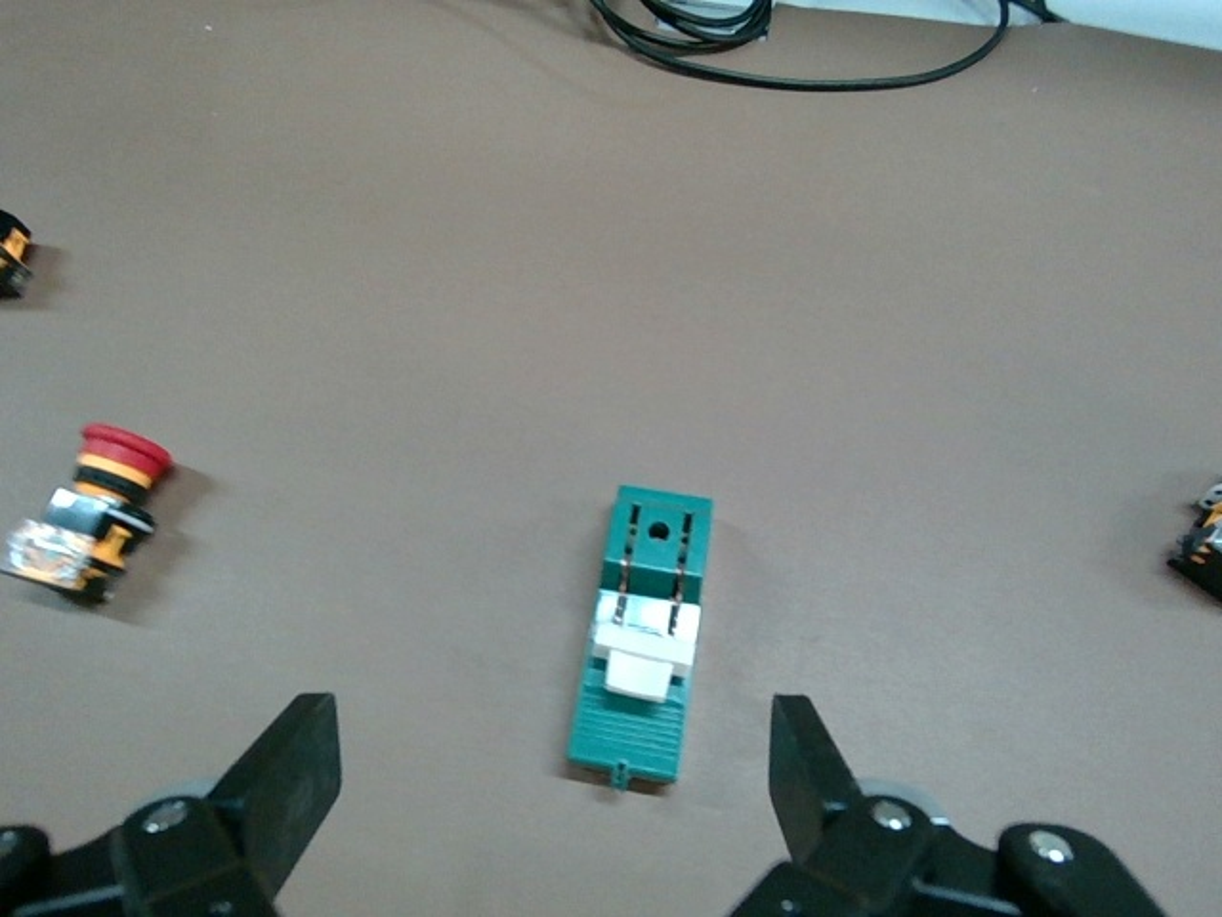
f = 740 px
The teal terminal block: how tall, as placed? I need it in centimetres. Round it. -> I'd say 5 centimeters.
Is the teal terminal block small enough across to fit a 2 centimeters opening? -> no
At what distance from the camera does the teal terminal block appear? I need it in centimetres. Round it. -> That's 29 centimeters.
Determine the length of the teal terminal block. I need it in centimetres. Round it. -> It comes to about 12 centimeters.
